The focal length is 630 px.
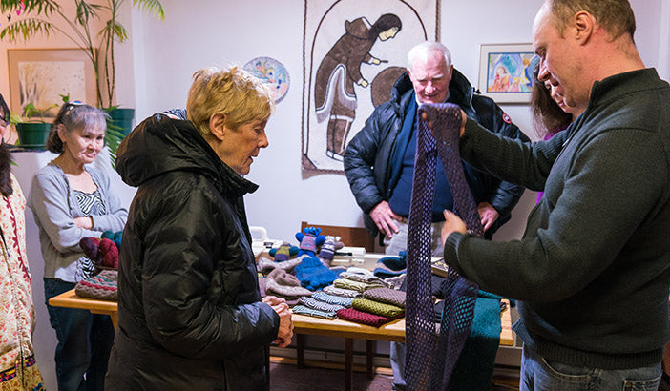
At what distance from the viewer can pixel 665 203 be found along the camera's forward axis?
1.29 metres

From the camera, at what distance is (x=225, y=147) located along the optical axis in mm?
1589

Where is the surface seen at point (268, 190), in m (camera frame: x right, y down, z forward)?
(-0.43, -0.03, 4.16)

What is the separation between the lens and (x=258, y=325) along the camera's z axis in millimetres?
1556

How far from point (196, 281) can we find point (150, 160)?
304 mm

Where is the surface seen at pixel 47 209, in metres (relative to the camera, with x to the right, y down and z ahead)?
(-1.25, 0.06, 2.76)

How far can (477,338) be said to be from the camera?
6.93 ft

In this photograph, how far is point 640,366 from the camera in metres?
1.40

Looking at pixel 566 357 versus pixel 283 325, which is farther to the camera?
pixel 283 325

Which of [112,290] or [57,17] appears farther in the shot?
[57,17]

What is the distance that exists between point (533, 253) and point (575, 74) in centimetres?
44

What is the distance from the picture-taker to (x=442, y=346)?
179cm

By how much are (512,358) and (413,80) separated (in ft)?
5.75

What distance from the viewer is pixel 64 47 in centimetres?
418

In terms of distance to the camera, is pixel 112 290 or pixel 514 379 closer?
pixel 112 290

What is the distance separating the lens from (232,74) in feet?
5.20

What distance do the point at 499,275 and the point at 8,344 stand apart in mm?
1970

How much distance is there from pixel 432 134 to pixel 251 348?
2.40 ft

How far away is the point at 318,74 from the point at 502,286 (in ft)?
9.42

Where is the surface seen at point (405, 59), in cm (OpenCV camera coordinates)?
(42, -81, 383)

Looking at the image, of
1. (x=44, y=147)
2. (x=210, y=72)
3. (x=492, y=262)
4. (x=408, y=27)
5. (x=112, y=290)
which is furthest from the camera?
(x=408, y=27)

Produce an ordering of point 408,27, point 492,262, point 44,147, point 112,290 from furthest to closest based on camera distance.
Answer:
point 408,27
point 44,147
point 112,290
point 492,262

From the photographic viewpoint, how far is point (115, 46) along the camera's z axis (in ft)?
13.7
